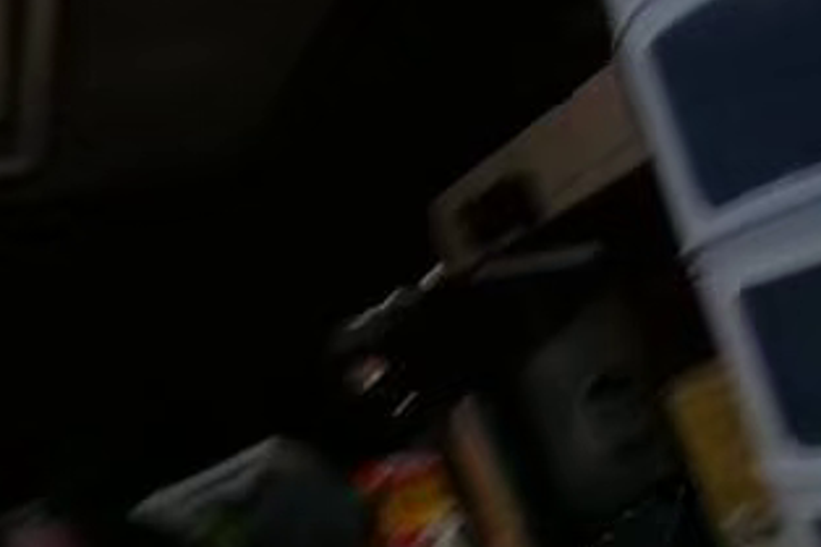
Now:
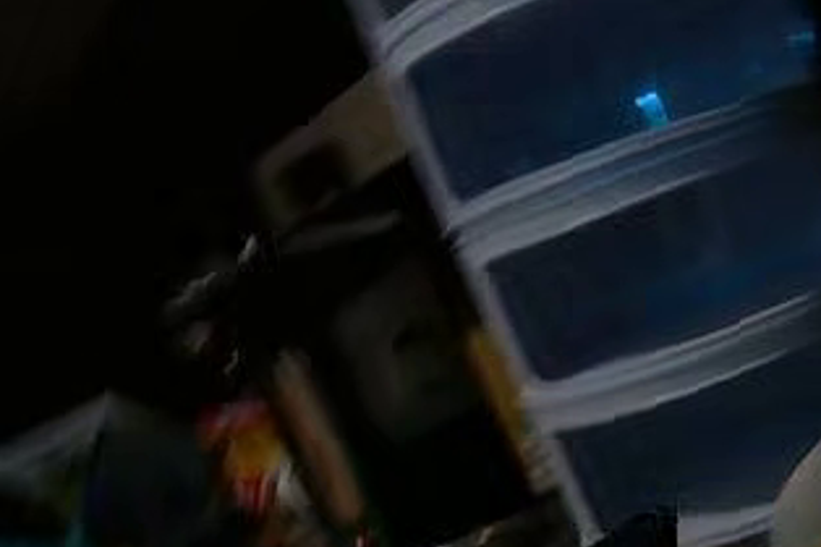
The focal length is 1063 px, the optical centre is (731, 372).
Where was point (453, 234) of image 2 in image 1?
[695, 251]
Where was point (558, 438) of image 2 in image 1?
[819, 524]
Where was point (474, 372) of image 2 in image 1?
[674, 433]
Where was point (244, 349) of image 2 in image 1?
[420, 390]
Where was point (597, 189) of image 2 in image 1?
out of view
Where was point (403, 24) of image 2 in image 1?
out of view
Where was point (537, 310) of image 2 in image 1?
[791, 354]
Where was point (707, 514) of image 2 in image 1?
out of view
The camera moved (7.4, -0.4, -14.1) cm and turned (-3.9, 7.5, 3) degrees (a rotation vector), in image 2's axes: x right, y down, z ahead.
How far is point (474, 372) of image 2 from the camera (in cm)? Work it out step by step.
In image 1: (674, 433)
Lens distortion: small
Corrected for the turn = (674, 433) rotated by (3.9, -7.5, -3) degrees = (534, 368)
Parallax in x = 534 - 474 = 60 px
Pixels from centre = 534 - 731 = -197 px
Depth = (focal length × move right - pixels from centre × move ahead) / parallax = (1063 × 7.4 - (-197) × (-14.1)) / 60 = (7866.2 - 2777.7) / 60 = 5088.5 / 60 = 84.8 cm
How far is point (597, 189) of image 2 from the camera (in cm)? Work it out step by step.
In image 1: out of view, so can't triangulate
Depth by eye ≈ 53.7 cm
